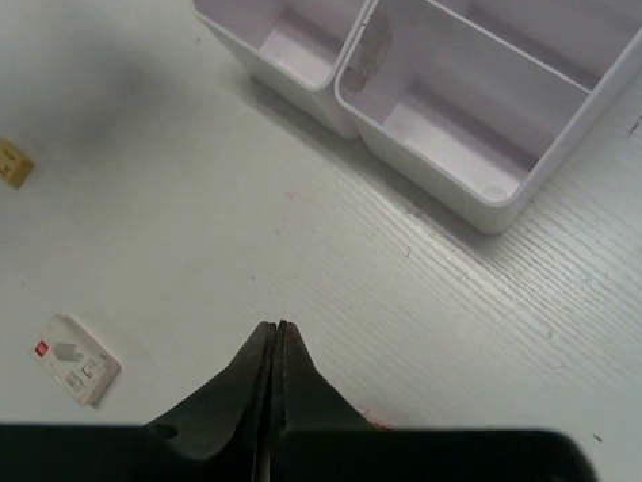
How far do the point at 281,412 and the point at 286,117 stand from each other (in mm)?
265

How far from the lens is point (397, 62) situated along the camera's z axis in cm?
27.0

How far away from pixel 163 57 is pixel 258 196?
125mm

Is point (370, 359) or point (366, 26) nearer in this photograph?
point (366, 26)

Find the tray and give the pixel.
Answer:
(484,194)

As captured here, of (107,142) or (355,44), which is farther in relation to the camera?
(107,142)

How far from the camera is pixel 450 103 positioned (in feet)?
0.968

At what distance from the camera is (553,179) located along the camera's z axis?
27.7 centimetres

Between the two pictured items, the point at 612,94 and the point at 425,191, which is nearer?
the point at 612,94

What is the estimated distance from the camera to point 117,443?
0.105 ft

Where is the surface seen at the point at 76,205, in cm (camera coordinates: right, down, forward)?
(-16.9, -2.5, 36.1)

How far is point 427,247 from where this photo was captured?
28.9cm

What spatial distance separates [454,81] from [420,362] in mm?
142

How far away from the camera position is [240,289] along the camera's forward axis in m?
0.315

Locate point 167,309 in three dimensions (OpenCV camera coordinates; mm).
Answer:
(-96, 43, 326)

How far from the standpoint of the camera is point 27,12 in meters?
0.405

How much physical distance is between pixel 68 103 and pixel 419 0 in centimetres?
27.2

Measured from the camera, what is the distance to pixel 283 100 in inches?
12.95
